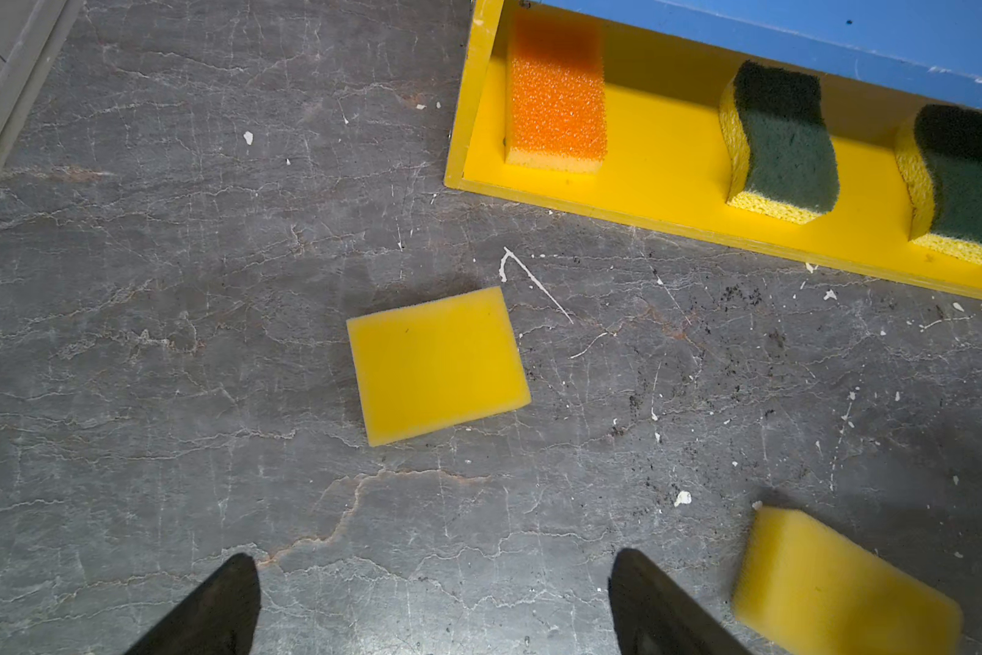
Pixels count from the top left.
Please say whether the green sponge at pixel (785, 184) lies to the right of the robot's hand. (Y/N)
Y
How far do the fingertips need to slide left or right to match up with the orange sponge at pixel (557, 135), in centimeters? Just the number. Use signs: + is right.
8.8
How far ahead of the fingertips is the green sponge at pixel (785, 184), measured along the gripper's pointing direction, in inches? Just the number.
9.7
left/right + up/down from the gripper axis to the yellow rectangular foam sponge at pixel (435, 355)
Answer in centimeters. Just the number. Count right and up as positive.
(0.2, -2.4)
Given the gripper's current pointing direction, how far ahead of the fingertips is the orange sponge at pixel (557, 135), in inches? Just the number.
10.1
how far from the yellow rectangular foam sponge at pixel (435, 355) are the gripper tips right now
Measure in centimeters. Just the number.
15.6
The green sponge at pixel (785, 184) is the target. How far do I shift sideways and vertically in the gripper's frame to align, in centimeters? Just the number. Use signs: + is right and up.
(25.3, 5.4)
